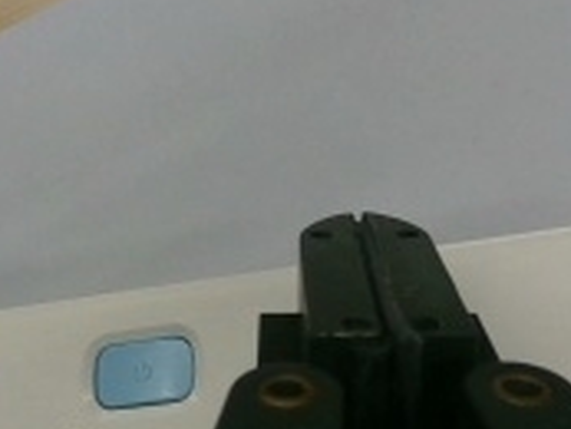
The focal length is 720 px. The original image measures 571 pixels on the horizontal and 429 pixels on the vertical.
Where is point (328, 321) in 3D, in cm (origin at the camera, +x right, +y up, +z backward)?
(0.5, -1.2, -8.0)

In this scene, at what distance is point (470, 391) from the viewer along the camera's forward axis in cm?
7.1

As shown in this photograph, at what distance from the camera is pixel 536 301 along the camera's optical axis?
0.381 ft

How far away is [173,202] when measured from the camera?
17.1 centimetres

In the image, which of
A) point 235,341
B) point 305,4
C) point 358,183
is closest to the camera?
point 235,341

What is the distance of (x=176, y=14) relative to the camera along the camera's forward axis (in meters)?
0.194

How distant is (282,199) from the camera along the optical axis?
166 millimetres

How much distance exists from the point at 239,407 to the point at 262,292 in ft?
0.189

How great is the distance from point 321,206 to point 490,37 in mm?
58

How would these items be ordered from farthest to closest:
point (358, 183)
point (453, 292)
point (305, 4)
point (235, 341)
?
point (305, 4), point (358, 183), point (235, 341), point (453, 292)

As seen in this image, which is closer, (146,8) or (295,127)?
(295,127)

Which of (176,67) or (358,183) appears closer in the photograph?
(358,183)

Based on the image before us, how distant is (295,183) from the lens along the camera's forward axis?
16.7 centimetres

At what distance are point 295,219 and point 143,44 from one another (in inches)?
2.67

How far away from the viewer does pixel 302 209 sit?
164mm

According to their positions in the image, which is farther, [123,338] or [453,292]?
[123,338]

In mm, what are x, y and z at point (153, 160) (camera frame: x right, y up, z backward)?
(-32, 13, -177)

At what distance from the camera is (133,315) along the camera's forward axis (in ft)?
0.425

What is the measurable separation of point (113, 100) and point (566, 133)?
0.365 feet

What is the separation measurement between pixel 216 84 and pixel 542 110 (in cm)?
7.9

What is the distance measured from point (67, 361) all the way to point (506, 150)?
0.336 ft

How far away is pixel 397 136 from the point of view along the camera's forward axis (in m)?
0.167

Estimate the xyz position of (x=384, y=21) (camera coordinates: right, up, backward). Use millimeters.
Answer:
(25, 48, -180)
